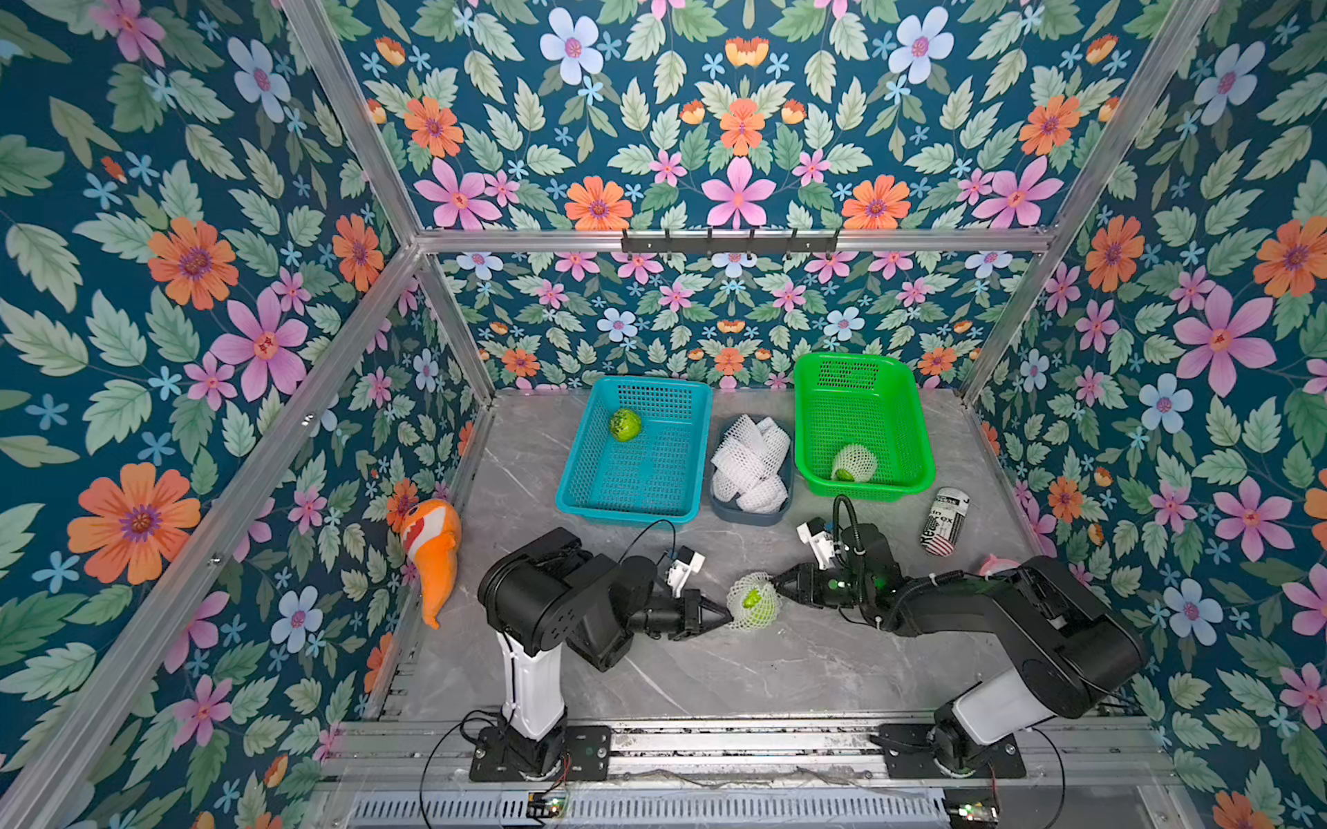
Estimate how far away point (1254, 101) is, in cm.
63.1
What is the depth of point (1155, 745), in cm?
76.8
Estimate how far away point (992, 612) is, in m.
0.495
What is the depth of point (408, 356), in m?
0.968
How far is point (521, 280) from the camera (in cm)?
102.3
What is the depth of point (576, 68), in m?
0.745
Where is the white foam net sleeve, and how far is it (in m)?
(862, 463), 0.999 m
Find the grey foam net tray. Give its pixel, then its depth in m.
(786, 470), 1.047 m
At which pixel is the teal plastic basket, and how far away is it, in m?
(659, 475), 1.066 m
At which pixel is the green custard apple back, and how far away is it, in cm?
(627, 426), 108.7 cm
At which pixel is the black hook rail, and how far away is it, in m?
(667, 244), 0.939 m
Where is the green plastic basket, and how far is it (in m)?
(861, 432), 1.137 m
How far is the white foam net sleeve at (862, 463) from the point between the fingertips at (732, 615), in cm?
39.1
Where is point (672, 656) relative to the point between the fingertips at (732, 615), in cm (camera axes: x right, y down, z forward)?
-10.1, 6.4, -1.1
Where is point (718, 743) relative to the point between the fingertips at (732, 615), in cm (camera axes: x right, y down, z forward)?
-2.7, 16.1, -9.1
